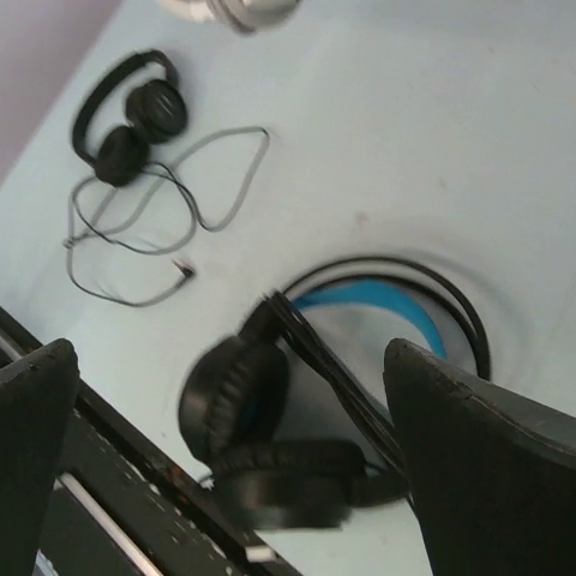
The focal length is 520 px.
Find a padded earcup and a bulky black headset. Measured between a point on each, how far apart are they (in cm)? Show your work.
Padded earcup: pixel (235, 384), depth ≈ 34.5 cm
Bulky black headset: pixel (154, 105), depth ≈ 55.0 cm
Gap in the image plane ≈ 27.4 cm
Depth gap = 55.0 − 34.5 = 20.5 cm
Total distance = √(gap in the image plane² + depth gap²) = √(27.4² + 20.5²) = 34.2 cm
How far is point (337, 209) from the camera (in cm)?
46.5
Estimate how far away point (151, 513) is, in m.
0.44
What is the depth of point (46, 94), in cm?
79.3
